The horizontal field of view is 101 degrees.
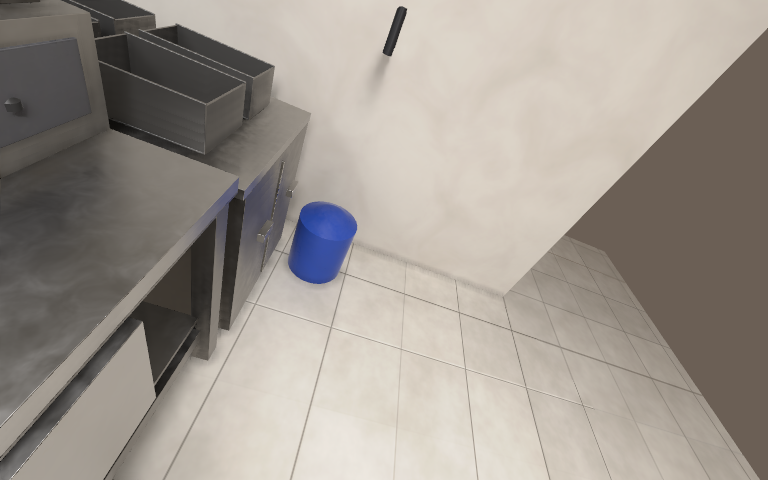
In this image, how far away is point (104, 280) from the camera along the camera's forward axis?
0.541 meters

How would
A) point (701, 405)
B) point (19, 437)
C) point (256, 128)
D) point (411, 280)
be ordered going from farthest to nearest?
1. point (701, 405)
2. point (411, 280)
3. point (256, 128)
4. point (19, 437)

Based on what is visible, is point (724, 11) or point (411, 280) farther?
point (411, 280)

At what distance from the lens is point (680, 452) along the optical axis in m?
1.956

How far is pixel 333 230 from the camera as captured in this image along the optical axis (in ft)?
5.421

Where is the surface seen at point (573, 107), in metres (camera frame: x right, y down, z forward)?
(0.922, -0.645, 1.556)

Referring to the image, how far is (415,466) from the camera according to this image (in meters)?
1.351

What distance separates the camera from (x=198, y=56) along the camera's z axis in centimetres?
113.6

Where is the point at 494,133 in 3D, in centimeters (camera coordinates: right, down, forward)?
(57.7, -55.6, 166.9)

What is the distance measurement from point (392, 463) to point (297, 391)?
1.626 feet

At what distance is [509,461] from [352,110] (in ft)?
6.201

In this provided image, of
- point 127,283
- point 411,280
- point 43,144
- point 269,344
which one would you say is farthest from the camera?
point 411,280

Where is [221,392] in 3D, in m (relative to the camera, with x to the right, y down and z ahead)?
(-0.652, 0.612, 1.283)

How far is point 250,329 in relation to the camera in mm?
1514

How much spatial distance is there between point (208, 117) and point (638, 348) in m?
3.305

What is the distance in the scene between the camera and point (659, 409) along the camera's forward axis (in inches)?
85.19

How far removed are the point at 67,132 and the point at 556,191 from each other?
6.680ft

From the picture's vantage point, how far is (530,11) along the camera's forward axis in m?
1.342

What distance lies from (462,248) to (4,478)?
6.709 feet

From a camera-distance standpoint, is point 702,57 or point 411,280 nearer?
point 702,57

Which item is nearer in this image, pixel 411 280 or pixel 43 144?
pixel 43 144

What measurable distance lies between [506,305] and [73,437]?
2328 millimetres

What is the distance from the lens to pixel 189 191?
2.495ft
